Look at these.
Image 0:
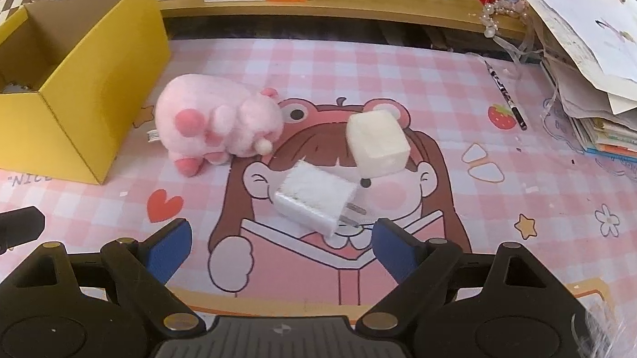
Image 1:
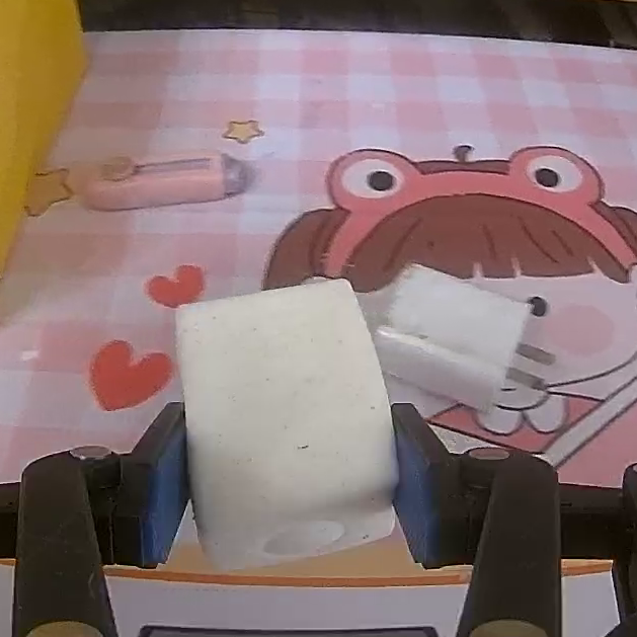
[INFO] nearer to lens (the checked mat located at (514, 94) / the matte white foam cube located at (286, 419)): the matte white foam cube
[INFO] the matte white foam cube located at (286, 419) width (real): 3.6 cm
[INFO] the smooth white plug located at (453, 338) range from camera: 27.1 cm
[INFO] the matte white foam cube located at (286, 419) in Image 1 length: 5.1 cm
